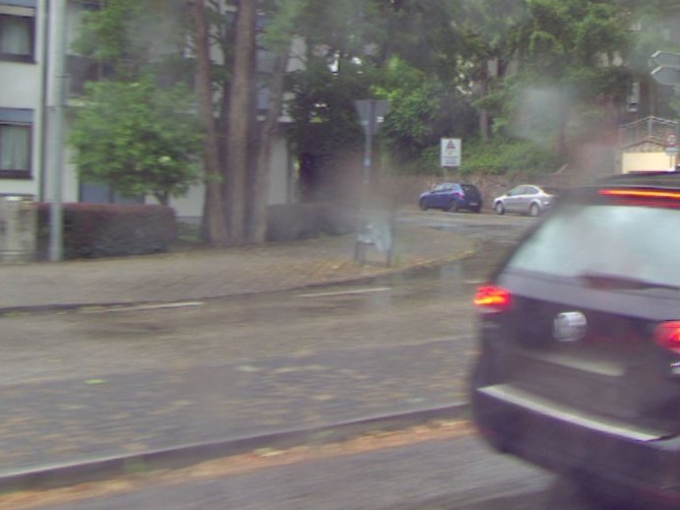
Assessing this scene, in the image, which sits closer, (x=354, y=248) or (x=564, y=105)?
(x=354, y=248)

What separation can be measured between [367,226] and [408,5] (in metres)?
13.2

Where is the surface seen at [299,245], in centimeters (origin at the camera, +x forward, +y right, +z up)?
(1730, -70, 17)

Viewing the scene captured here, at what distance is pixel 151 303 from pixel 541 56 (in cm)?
3400

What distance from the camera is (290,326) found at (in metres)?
8.36

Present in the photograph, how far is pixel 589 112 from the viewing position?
52.4 m

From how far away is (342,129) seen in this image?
2643cm

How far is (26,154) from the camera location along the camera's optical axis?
23589mm

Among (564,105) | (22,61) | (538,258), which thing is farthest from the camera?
(564,105)

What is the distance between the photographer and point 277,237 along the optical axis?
1907cm

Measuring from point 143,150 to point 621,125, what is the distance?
3734cm

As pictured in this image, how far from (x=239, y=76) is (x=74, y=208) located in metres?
4.47

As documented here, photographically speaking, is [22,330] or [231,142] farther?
[231,142]

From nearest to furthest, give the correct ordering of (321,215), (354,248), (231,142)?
(354,248)
(231,142)
(321,215)

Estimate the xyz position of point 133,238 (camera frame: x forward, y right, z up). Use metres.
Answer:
(17.44, -3.68, 0.29)

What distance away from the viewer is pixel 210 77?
21.5 meters

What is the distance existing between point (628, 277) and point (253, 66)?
60.1ft

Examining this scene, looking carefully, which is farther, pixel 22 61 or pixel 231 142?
pixel 22 61

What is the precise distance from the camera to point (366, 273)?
56.5ft

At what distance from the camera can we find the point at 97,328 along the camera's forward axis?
1729cm

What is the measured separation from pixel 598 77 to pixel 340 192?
27.2 m

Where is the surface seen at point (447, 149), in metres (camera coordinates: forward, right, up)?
(56.88, 6.39, 6.05)

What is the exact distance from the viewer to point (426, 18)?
2771 centimetres
